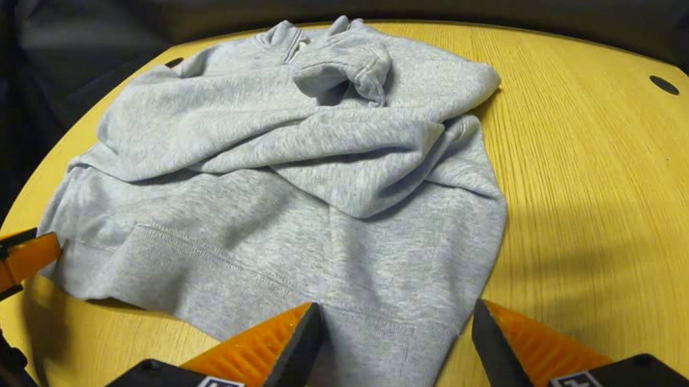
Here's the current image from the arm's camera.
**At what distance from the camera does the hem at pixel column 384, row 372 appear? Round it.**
~12 cm

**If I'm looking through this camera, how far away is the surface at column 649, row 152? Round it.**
~19 cm

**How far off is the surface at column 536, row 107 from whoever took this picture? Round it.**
~25 cm

